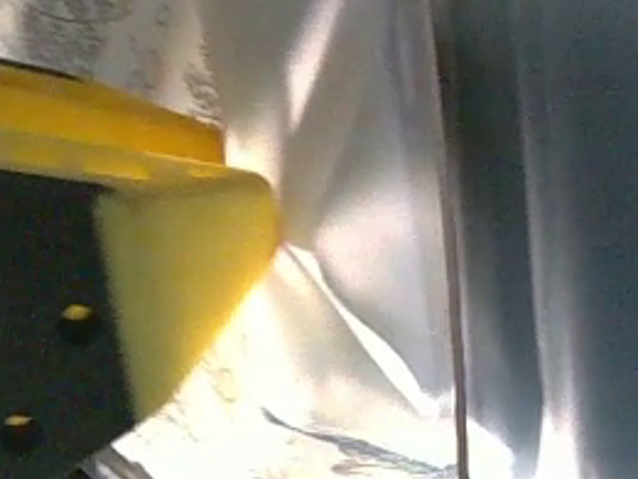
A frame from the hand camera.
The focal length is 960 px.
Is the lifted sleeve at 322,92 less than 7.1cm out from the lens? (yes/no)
No
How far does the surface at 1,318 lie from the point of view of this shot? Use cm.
~13.2cm
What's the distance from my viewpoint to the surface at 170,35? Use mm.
~212mm
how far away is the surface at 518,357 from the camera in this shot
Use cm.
~12.8cm
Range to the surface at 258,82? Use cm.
~16.4cm
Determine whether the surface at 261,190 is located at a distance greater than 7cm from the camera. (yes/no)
Yes
